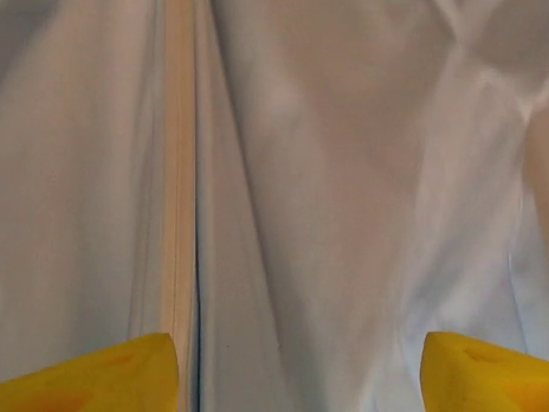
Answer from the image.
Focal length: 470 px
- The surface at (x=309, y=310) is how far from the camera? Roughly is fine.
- 21 centimetres.
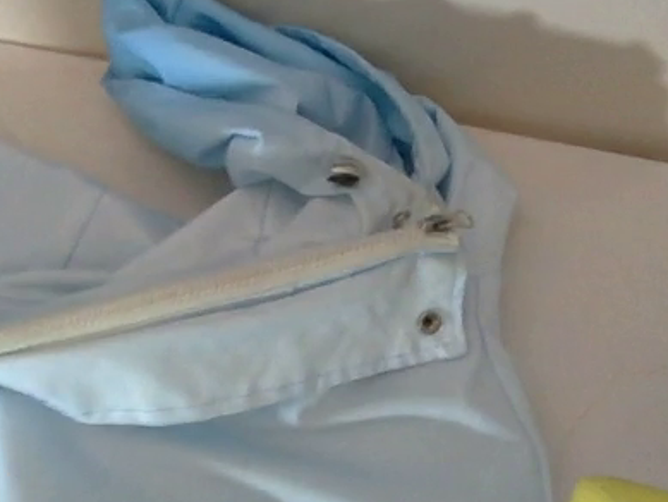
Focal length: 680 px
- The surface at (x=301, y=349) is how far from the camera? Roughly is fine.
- 29 centimetres.
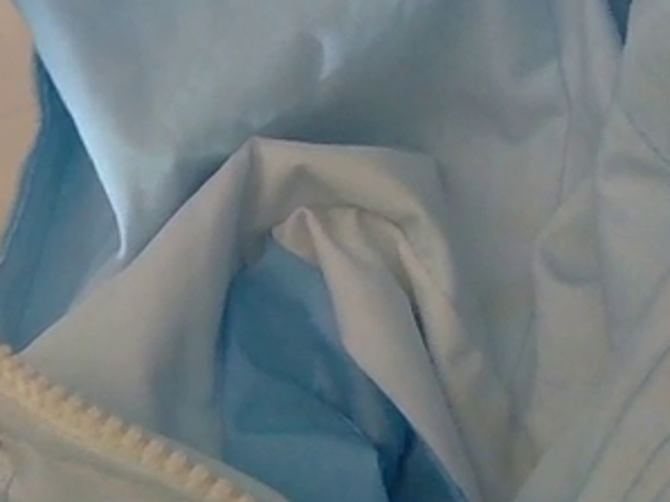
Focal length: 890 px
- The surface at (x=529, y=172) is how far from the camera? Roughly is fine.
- 22 centimetres.
